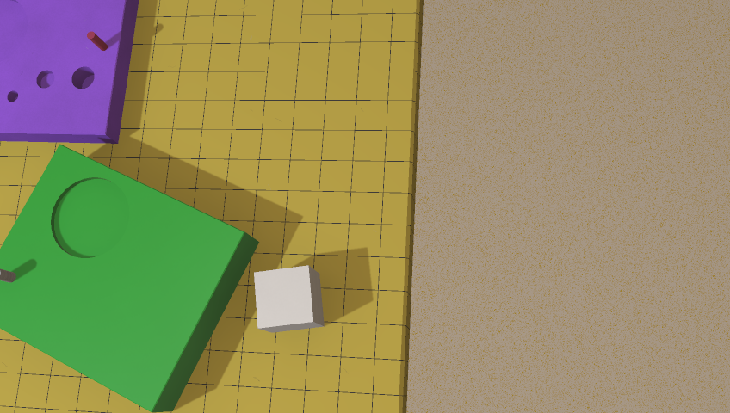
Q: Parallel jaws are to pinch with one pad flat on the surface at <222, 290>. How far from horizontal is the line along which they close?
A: 0°
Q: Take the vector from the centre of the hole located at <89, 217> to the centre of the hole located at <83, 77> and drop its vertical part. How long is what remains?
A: 9 centimeters
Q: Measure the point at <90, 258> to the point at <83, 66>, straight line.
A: 12 centimeters
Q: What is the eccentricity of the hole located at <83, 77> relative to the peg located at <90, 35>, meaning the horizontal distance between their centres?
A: 2 centimeters
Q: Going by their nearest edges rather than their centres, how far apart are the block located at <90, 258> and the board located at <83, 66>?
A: 1 centimeter
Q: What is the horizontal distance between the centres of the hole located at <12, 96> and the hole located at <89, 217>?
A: 10 centimeters
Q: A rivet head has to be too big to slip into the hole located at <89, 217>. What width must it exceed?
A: 5 centimeters
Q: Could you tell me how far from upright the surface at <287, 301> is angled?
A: 90°
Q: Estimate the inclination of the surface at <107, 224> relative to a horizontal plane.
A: 0°
